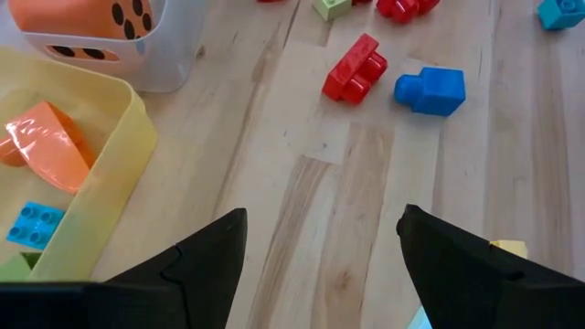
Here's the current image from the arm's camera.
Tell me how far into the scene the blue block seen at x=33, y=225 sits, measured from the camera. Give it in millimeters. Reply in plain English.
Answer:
Along the camera's viewing axis, the blue block seen at x=33, y=225 is 233 mm out.
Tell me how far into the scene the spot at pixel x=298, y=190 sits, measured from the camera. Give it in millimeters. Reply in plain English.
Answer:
Along the camera's viewing axis, the spot at pixel x=298, y=190 is 268 mm out.
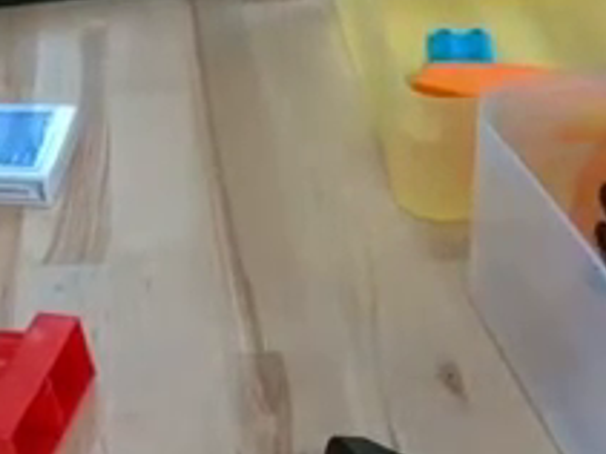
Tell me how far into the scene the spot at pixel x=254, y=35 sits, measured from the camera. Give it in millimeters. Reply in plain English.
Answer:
Along the camera's viewing axis, the spot at pixel x=254, y=35 is 597 mm out.
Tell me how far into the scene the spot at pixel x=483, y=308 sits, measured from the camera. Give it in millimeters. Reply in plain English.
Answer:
Along the camera's viewing axis, the spot at pixel x=483, y=308 is 405 mm out.
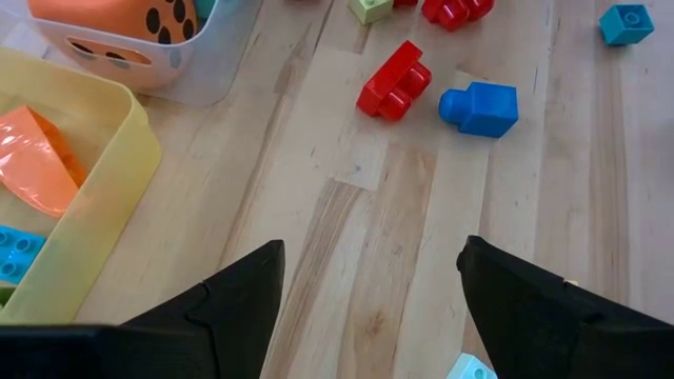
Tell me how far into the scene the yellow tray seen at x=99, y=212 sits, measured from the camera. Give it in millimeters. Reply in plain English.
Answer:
Along the camera's viewing axis, the yellow tray seen at x=99, y=212 is 220 mm out.
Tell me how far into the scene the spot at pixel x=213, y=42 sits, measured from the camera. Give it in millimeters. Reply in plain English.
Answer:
Along the camera's viewing axis, the spot at pixel x=213, y=42 is 314 mm out.
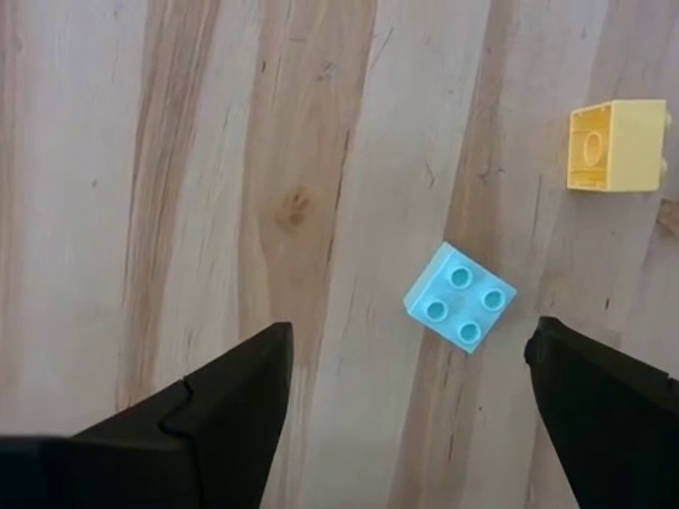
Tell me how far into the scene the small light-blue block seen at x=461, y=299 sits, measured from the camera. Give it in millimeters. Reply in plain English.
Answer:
Along the camera's viewing axis, the small light-blue block seen at x=461, y=299 is 175 mm out.
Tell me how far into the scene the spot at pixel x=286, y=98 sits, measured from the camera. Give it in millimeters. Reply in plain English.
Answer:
Along the camera's viewing axis, the spot at pixel x=286, y=98 is 184 mm out.
